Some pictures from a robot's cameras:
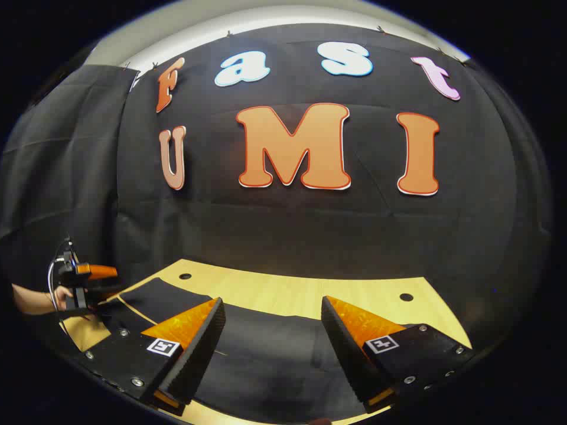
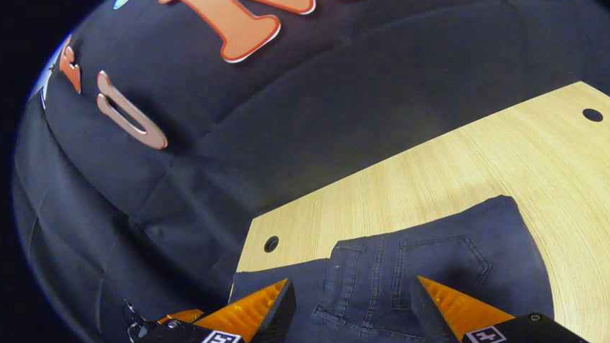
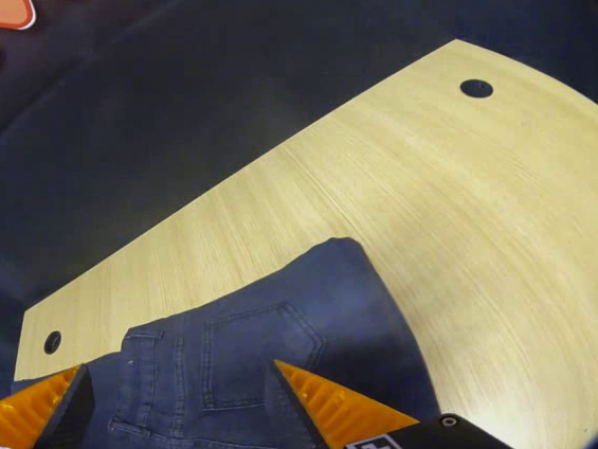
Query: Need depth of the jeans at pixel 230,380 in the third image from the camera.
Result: approximately 276 millimetres
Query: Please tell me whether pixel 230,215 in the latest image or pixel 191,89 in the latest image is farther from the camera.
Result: pixel 230,215 in the latest image
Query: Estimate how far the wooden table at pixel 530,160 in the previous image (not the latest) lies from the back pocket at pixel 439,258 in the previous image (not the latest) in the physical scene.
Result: approximately 259 millimetres
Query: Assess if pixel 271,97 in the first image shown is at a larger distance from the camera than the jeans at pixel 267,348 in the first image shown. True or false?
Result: true
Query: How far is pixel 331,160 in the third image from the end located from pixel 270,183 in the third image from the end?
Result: approximately 213 millimetres
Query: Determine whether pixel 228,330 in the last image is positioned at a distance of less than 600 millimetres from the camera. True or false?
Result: true
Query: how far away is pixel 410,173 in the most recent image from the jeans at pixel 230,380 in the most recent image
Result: approximately 323 millimetres
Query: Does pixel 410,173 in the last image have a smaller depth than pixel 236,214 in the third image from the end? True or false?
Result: true
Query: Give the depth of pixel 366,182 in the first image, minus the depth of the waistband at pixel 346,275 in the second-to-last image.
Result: 247 millimetres
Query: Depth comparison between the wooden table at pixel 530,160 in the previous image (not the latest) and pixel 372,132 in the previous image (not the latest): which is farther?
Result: pixel 372,132 in the previous image (not the latest)
